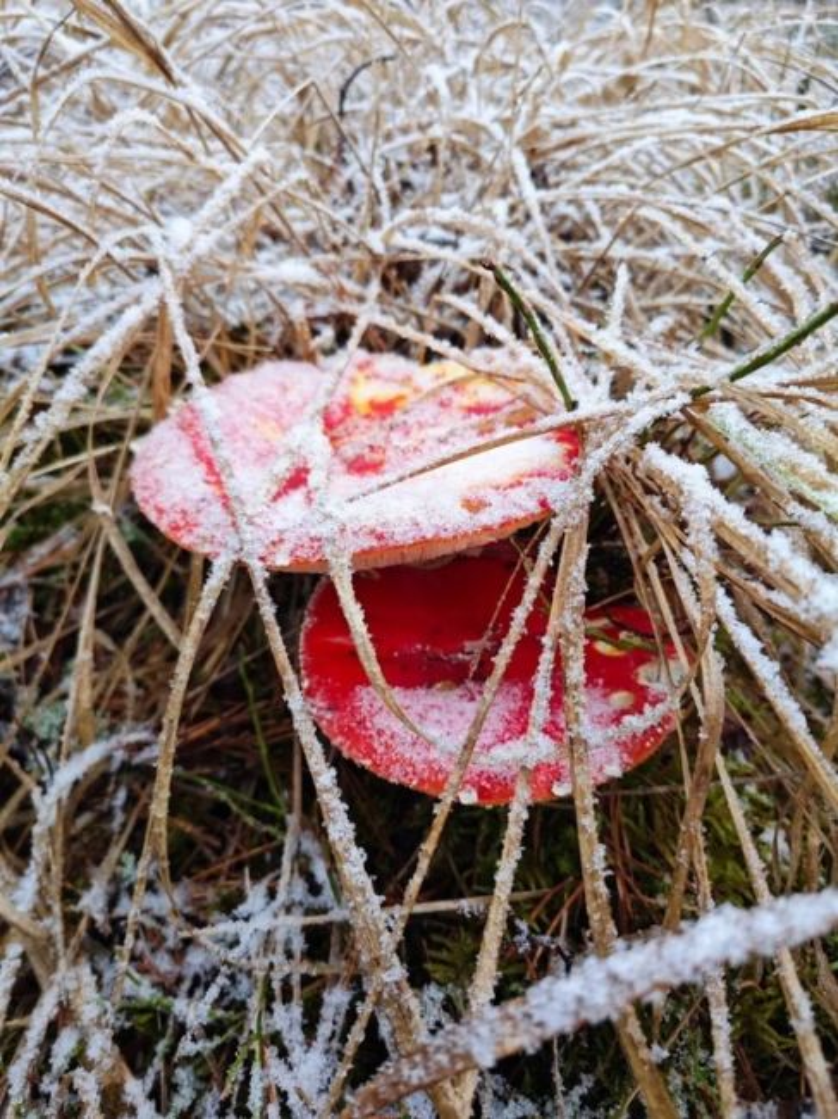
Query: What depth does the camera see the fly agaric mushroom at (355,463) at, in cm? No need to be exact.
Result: 35
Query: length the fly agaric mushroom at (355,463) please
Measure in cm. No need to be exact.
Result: 12
